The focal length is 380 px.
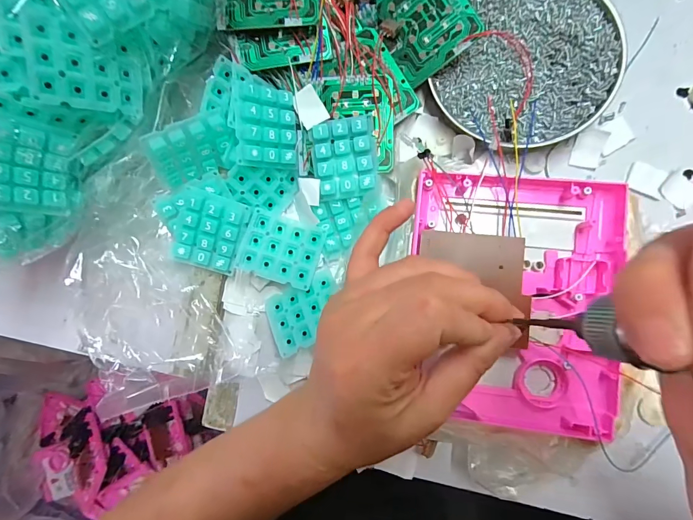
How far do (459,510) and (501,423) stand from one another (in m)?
0.104

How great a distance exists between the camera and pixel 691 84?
0.281 meters

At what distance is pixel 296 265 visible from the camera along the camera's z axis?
0.289 meters

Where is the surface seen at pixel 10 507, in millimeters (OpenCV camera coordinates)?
(-741, 545, 828)

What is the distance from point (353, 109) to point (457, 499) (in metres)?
0.314

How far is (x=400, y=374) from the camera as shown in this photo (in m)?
0.150

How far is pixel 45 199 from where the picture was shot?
0.798 ft

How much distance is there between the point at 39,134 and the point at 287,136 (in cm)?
15.5

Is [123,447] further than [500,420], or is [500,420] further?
[123,447]

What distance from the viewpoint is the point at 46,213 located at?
0.811 ft

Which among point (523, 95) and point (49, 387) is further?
point (49, 387)

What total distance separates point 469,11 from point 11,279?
42.4 cm

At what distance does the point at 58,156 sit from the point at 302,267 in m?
0.175

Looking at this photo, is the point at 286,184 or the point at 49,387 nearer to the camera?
the point at 286,184

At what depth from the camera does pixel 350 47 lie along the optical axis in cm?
28.1

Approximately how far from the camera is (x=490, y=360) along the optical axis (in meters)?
0.173

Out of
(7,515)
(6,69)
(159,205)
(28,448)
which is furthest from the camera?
(28,448)

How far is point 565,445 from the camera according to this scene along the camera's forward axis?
0.796ft

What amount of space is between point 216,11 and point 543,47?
0.794 ft

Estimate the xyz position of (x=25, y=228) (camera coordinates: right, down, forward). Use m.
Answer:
(-0.209, -0.020, 0.245)

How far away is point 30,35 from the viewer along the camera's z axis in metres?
0.211

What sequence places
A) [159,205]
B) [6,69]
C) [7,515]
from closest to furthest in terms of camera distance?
[6,69], [159,205], [7,515]

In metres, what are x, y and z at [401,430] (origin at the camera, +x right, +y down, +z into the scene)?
(0.025, 0.077, 0.171)
